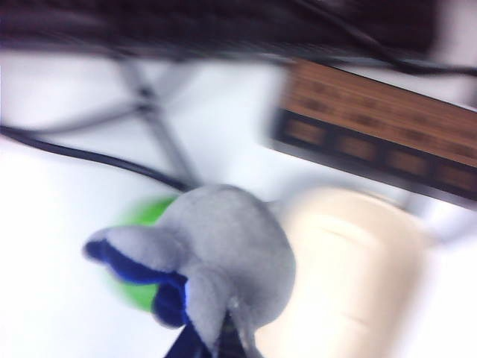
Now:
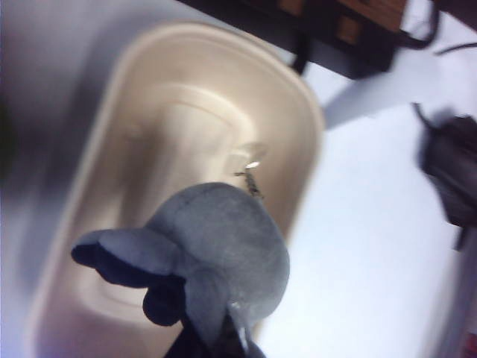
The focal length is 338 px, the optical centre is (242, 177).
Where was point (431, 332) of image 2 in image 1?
out of view
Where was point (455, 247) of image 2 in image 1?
out of view
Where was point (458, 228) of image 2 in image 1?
out of view
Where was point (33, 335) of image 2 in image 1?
out of view
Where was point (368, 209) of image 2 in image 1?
out of view
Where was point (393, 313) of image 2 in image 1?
out of view
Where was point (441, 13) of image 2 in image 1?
out of view
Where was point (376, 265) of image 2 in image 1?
out of view
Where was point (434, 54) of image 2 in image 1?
out of view
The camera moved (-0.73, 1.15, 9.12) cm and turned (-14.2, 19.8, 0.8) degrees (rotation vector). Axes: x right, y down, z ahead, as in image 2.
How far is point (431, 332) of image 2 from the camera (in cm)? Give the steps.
Same point in image 1: out of view, so can't triangulate
Depth by eye: about 33.1 cm
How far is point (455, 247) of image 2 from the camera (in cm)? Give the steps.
Same point in image 1: out of view, so can't triangulate
Depth by eye: about 32.7 cm
